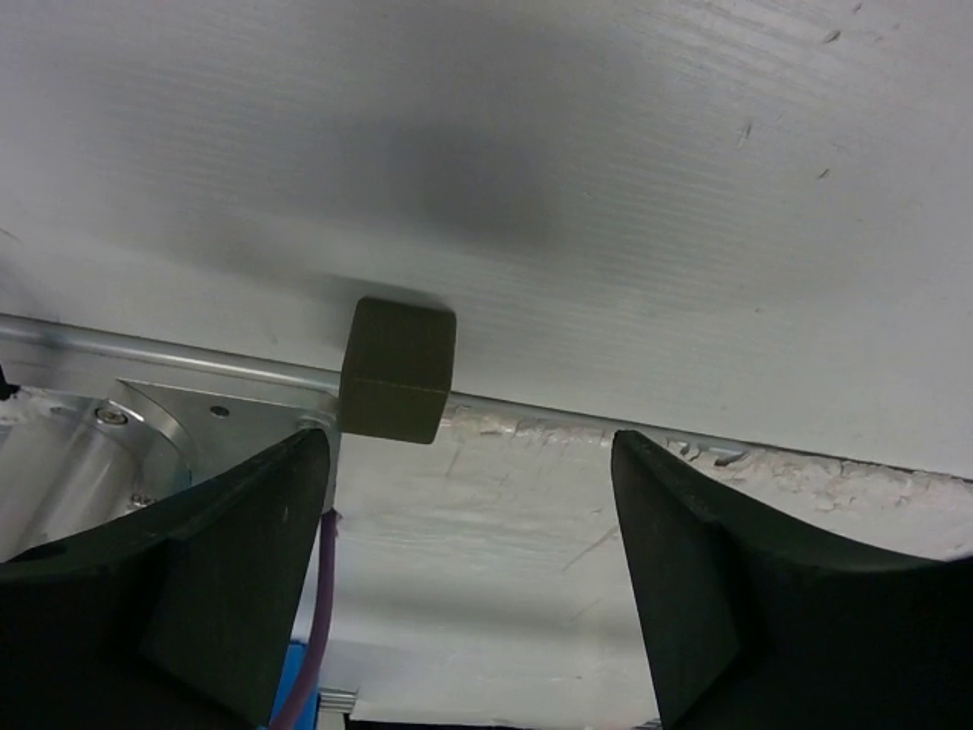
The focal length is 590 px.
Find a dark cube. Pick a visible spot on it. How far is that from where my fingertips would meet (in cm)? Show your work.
Where the fingertips would meet: pixel (463, 467), depth: about 14.8 cm
Dark cube: pixel (397, 370), depth: about 15.8 cm
Ahead = object depth - fingertip depth = 15.8 - 14.8 = 1.0 cm
Right of the fingertips: about -1.8 cm
Down from the fingertips: about -2.4 cm
Straight-line distance = sqrt(ahead^2 + right^2 + down^2) = sqrt(1.0^2 + (-1.8)^2 + (-2.4)^2) = 3.2 cm
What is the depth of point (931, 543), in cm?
29.3
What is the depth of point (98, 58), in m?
0.12
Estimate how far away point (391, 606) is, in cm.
39.1
